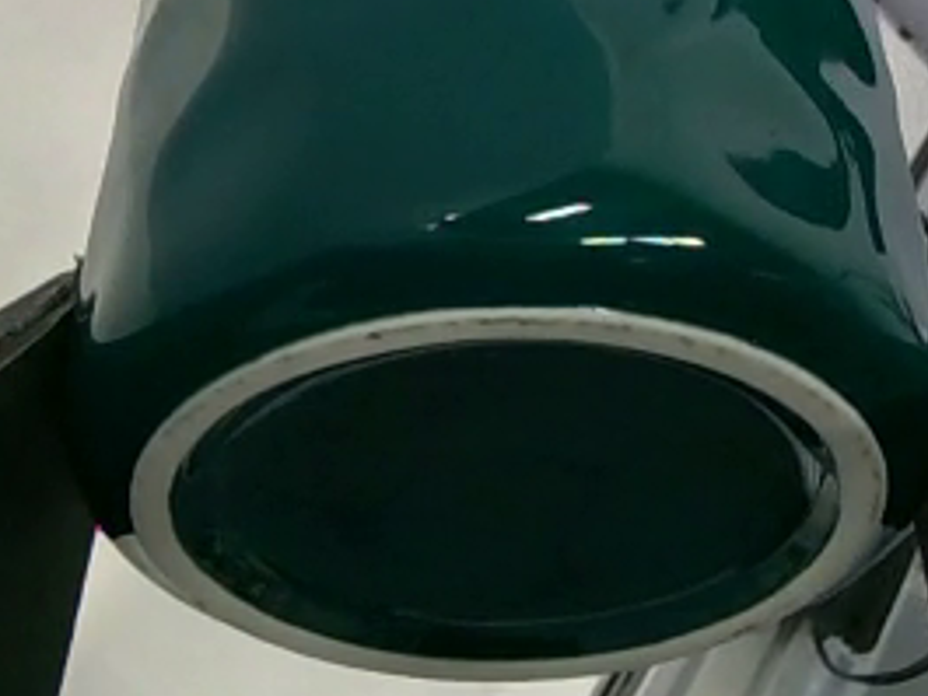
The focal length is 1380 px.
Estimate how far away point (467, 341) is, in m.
0.10
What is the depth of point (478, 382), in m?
0.12
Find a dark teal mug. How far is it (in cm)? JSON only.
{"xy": [520, 456], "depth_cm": 12.4}
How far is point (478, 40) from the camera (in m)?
0.11
